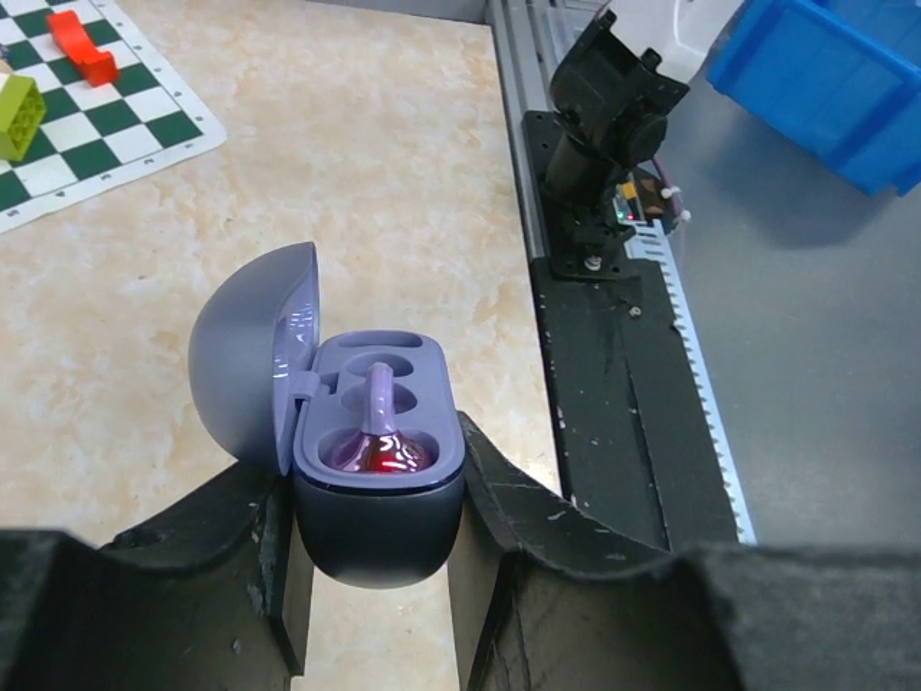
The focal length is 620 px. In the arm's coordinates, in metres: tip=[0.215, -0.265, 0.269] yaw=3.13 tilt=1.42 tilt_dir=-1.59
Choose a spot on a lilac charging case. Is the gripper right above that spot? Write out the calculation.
Lilac charging case: at (277, 385)
Going straight down, the gripper lands at: (378, 426)
Offset right in the picture ~ -0.021 m
Offset up in the picture ~ -0.016 m (measured in the arm's xy plane; from this camera angle, the point appears above the landing spot)
Picture right, in the arm's axes = (cos(yaw), sin(yaw)) = (cos(3.13), sin(3.13)) = (-1.000, 0.012)
Picture up, in the arm's axes = (-sin(yaw), cos(yaw)) = (-0.012, -1.000)
Move = offset right * picture right + offset up * picture up = -0.021 * (-1.000, 0.012) + (-0.016) * (-0.012, -1.000) = (0.021, 0.016) m
Goal = tip + move = (0.215, -0.265) + (0.021, 0.016) = (0.236, -0.249) m
Distance to move = sqrt(0.021**2 + 0.016**2) = 0.026 m
Lined up (within 0.02 m)? 0.026 >= 0.02, so no
